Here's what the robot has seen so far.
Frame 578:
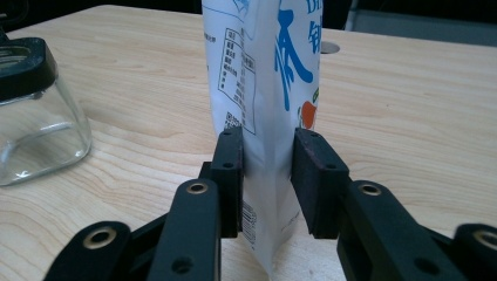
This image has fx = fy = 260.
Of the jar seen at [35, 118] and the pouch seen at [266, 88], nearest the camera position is the pouch.
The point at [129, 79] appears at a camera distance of 31.7 centimetres.
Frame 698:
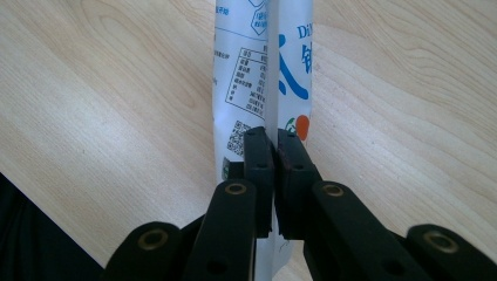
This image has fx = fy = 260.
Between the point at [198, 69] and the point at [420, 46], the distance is 18.0 centimetres.
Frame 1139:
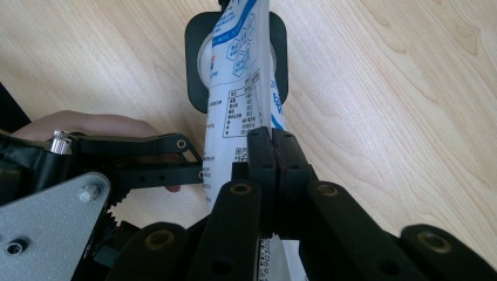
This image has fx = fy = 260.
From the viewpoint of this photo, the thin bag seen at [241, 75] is 13.7 centimetres away.
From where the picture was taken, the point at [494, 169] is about 28.1 centimetres away.
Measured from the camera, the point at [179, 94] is 26.4 centimetres away.
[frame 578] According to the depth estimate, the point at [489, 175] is 18.4 centimetres from the camera.
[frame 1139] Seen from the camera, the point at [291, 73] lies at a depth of 26.6 centimetres.
